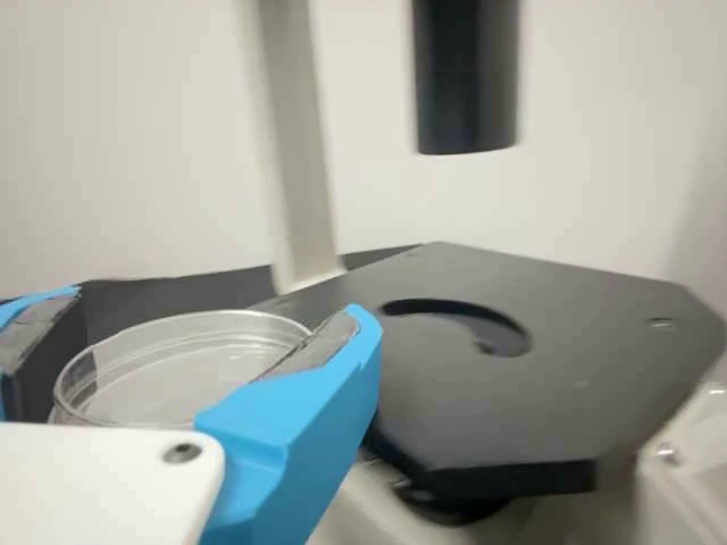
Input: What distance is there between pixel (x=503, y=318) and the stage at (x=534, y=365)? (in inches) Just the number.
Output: 1.8
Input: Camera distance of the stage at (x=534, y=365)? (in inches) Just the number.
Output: 7.4
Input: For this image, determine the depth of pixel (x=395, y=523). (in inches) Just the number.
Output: 9.2
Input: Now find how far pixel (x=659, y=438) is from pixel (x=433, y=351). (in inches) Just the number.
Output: 3.2
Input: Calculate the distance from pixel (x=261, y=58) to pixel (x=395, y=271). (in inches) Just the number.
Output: 5.8
